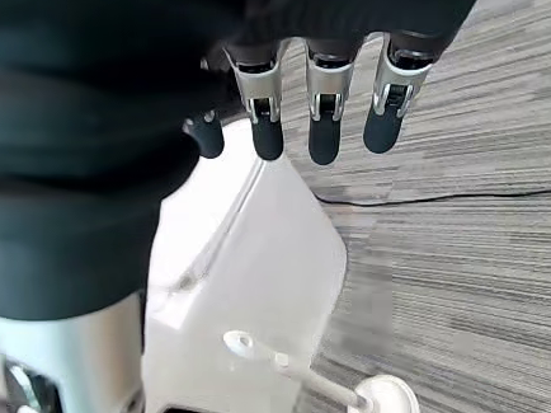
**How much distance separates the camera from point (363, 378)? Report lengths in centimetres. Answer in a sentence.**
From the lens, point (363, 378) is about 77.9 cm away.

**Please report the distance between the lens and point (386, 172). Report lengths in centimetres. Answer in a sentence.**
Relative to the camera, point (386, 172) sits at a depth of 109.7 cm.

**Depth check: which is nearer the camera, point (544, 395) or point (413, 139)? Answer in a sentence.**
In the comparison between point (544, 395) and point (413, 139), the closer to the camera is point (544, 395).

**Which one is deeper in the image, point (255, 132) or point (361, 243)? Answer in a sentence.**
Between point (361, 243) and point (255, 132), the more distant from the lens is point (361, 243).

